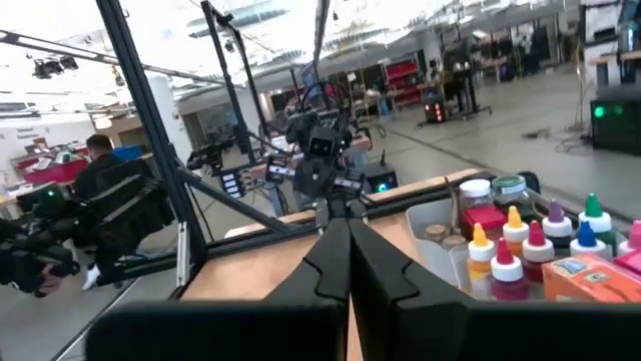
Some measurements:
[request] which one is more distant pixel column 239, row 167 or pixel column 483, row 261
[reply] pixel column 239, row 167
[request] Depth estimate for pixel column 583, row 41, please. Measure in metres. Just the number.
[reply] 3.41
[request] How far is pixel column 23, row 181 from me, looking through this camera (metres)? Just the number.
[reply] 3.86
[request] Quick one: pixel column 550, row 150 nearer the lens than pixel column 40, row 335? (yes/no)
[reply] no
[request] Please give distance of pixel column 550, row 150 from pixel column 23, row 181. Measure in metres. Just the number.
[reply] 5.99
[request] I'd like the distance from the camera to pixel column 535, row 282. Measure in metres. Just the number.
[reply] 0.34
